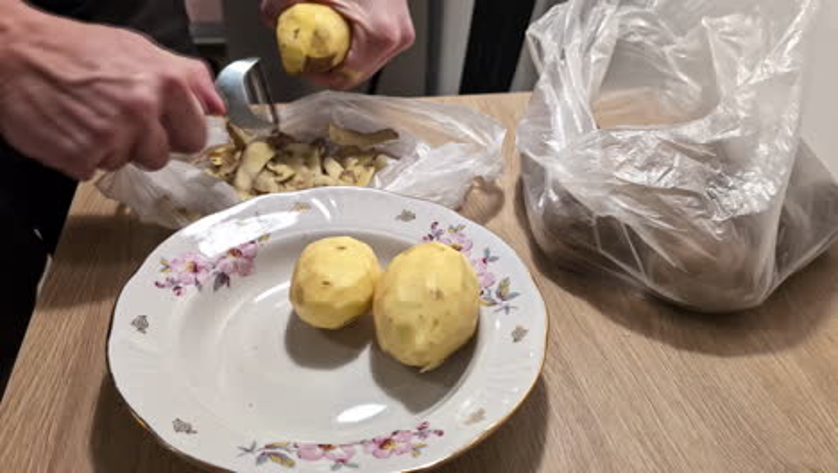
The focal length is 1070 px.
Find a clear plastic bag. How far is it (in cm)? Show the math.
Position in the image: (416, 171)
Endpoints: (101, 189), (505, 131)
Size in the image = √((505 − 101)² + (189 − 131)²) = 408 px
Actual size ≈ 30.9 cm
Distance = focal length × actual size ÷ size in the image = 1070 × 30.9 ÷ 408 = 81.0 cm
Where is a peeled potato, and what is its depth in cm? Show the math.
Position in the image: (427, 305)
Endpoints: (407, 364), (446, 246)
Size in the image = √((446 − 407)² + (364 − 246)²) = 124 px
Actual size ≈ 7.3 cm
Distance = focal length × actual size ÷ size in the image = 1070 × 7.3 ÷ 124 = 63.0 cm
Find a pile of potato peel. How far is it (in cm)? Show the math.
Position in the image: (296, 160)
Endpoints: (201, 163), (393, 156)
Size in the image = √((393 − 201)² + (163 − 156)²) = 192 px
Actual size ≈ 14.5 cm
Distance = focal length × actual size ÷ size in the image = 1070 × 14.5 ÷ 192 = 80.8 cm
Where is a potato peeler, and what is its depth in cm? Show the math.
Position in the image: (247, 95)
Endpoints: (233, 63), (264, 129)
Size in the image = √((264 − 233)² + (129 − 63)²) = 73 px
Actual size ≈ 5.2 cm
Distance = focal length × actual size ÷ size in the image = 1070 × 5.2 ÷ 73 = 76.2 cm
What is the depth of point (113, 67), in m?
0.683
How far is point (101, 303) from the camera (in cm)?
71.7
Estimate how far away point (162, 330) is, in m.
0.648
